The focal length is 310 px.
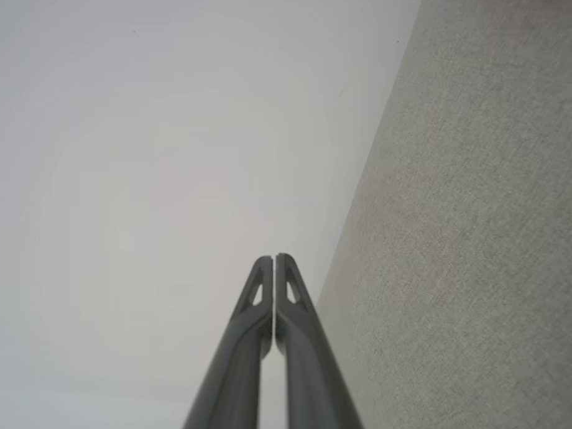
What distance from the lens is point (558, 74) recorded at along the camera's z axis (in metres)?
0.146

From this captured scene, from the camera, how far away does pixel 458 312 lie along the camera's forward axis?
0.195 m

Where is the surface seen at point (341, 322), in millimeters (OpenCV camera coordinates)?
(66, 131, 377)

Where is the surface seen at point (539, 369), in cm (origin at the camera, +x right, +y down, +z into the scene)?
(11.8, 7.2, 14.4)

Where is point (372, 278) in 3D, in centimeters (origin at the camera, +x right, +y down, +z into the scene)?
(8.4, 6.2, 30.3)

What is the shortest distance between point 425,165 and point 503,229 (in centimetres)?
8.6

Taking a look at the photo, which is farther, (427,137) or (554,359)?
(427,137)

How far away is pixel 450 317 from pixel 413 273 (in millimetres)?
46

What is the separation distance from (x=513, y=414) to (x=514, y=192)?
0.112 meters

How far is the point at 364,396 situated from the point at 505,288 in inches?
7.59

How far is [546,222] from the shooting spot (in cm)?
14.7

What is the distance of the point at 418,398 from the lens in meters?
0.223

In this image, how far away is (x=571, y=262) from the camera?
0.135 m

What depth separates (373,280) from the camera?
0.300 m

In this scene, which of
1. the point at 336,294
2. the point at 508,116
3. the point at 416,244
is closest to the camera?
the point at 508,116

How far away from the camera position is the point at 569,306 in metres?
0.135

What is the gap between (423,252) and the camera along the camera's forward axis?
9.14 inches

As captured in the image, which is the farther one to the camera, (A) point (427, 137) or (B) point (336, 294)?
(B) point (336, 294)

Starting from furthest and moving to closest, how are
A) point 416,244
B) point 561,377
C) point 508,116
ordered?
point 416,244
point 508,116
point 561,377

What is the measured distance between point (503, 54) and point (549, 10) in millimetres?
29

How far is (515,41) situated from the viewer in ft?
0.565

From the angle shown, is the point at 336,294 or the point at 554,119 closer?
the point at 554,119

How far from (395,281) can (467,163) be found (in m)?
0.113
